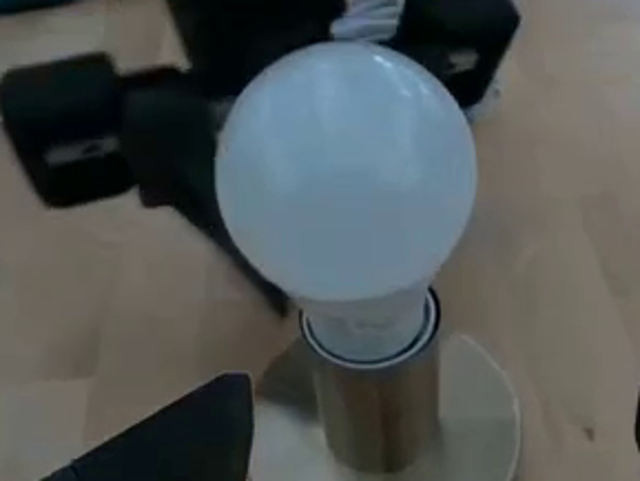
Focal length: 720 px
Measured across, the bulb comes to 0.054 meters.
